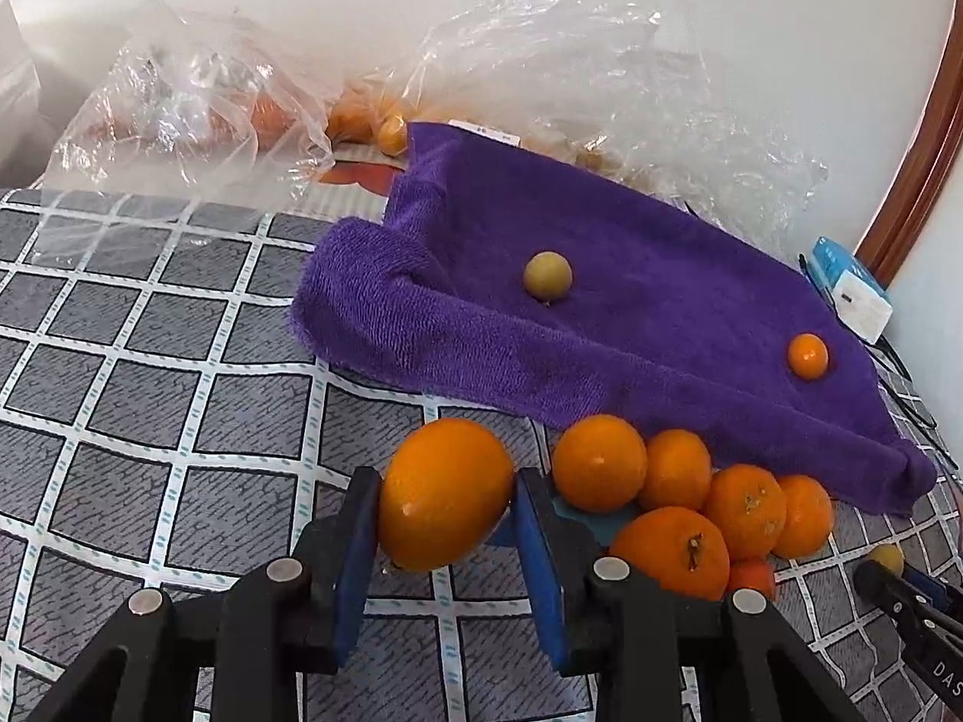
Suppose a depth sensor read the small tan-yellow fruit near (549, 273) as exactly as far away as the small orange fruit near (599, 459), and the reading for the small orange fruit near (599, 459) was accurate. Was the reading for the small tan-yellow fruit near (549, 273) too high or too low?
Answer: too low
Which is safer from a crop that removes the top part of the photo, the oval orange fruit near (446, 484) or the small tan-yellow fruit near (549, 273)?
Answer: the oval orange fruit
